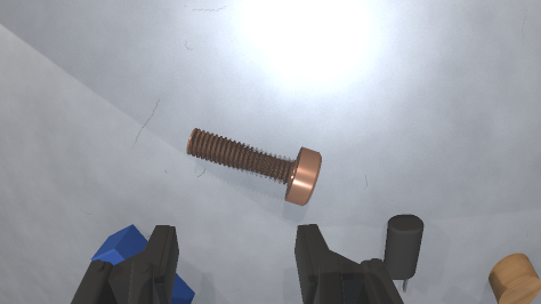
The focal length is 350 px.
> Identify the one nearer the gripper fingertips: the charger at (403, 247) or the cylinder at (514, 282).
The charger
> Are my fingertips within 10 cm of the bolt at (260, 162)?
Yes
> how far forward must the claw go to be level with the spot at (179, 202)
9.0 cm
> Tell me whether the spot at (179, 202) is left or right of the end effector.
Left
